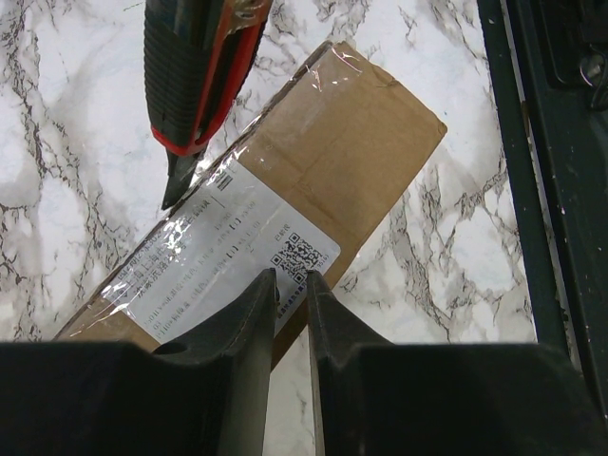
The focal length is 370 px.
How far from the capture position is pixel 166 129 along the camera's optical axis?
0.104 metres

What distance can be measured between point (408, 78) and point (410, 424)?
0.278 m

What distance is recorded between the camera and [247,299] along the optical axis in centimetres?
10.9

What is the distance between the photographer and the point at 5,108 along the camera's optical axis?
0.726 ft

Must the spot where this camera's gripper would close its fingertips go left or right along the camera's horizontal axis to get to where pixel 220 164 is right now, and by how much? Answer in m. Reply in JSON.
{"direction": "left", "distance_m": 0.030}

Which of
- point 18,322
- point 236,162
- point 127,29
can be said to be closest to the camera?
point 236,162

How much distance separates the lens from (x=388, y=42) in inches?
10.67

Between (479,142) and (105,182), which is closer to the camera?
(105,182)

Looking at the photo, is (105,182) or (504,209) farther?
(504,209)

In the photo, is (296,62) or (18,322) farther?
(296,62)

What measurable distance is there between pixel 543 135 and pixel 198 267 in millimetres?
272

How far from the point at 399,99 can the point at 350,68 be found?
0.027 m

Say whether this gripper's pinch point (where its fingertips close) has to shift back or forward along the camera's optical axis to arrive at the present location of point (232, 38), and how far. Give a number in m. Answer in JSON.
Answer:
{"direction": "back", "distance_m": 0.060}

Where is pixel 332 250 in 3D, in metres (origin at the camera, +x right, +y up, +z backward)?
(0.011, -0.008, -0.159)

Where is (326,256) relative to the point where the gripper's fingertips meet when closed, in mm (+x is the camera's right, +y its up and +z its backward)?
(15, 8, -9)

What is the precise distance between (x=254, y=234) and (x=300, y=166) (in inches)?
1.41

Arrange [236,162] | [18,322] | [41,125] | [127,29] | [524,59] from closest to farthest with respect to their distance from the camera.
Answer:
[236,162]
[18,322]
[41,125]
[127,29]
[524,59]

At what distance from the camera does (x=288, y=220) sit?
15.8cm

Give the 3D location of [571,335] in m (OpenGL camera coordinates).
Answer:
(0.184, -0.072, -0.255)

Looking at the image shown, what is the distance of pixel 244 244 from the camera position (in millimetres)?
153

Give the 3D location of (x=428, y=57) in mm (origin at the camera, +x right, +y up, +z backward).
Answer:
(91, 130, -274)

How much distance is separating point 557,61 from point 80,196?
0.349 m

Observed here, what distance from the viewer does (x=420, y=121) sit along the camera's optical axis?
0.578ft

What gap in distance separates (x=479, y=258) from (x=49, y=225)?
0.266 m

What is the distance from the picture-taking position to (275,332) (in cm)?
14.9

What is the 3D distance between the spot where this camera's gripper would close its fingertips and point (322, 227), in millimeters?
27

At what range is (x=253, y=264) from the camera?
0.152m
